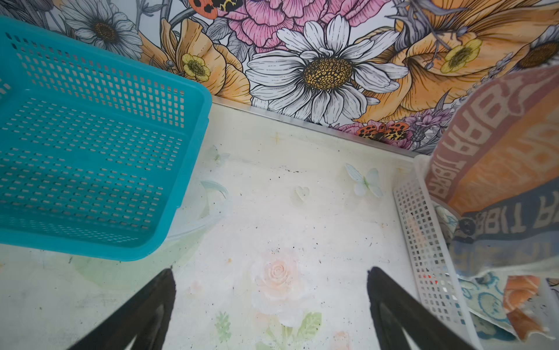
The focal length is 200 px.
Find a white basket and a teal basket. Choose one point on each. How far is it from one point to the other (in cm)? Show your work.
White basket: at (439, 289), depth ~ 35.9 cm
Teal basket: at (103, 122), depth ~ 36.0 cm
Offset in the image plane ~ 67.8 cm
Depth offset = 36.0 - 35.9 = 0.1 cm
Straight-line distance = sqrt(offset in the image plane**2 + depth offset**2) = sqrt(67.8**2 + 0.1**2) = 67.8 cm
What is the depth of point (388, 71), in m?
0.419
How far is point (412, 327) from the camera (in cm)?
6.7
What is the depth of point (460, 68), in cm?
40.7
